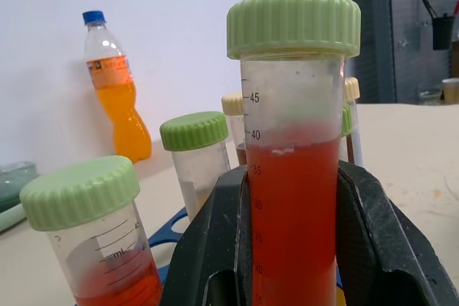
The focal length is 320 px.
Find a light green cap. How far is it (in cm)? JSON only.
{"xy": [292, 25], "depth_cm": 6.5}
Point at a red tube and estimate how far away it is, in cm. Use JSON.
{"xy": [291, 193], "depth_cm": 7.6}
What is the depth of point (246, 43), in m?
0.070
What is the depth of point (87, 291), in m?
0.108
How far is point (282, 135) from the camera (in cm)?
7.4
